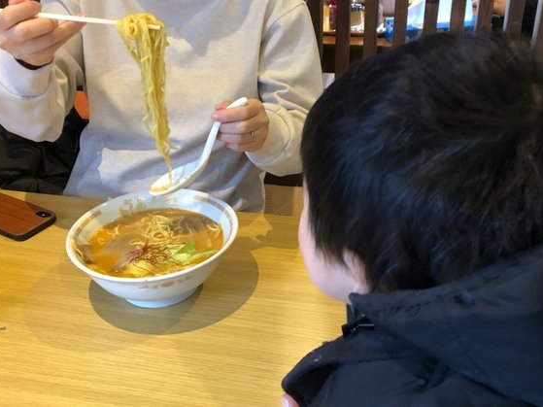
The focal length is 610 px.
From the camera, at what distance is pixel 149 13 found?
1360 mm

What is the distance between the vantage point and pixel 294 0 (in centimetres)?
138

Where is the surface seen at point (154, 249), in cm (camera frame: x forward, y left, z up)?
(106, 20, -8)

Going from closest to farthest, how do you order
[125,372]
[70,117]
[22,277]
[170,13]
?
[125,372]
[22,277]
[170,13]
[70,117]

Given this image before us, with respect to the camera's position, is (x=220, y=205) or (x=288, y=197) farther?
(x=288, y=197)

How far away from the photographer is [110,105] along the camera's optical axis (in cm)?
140

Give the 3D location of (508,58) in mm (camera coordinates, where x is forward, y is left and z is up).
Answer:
(549, -213, 130)

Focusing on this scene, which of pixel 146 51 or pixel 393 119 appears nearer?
pixel 393 119

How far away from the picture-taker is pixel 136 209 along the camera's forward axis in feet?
3.87

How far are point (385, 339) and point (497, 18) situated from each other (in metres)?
2.01

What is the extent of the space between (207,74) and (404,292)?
0.94 meters

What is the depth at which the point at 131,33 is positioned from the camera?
111 cm

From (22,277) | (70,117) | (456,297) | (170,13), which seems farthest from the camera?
(70,117)

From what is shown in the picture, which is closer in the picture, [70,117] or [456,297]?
[456,297]

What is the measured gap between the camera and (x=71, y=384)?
850 millimetres

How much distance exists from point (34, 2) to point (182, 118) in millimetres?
420

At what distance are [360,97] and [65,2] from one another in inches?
40.2

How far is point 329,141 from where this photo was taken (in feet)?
1.92

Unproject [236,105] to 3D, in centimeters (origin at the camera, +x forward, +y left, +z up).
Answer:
(113, 6, 18)

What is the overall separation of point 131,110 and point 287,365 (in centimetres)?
76

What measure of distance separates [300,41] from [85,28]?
485 mm

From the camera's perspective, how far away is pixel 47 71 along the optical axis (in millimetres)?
1178

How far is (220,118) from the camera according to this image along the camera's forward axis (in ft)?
3.66
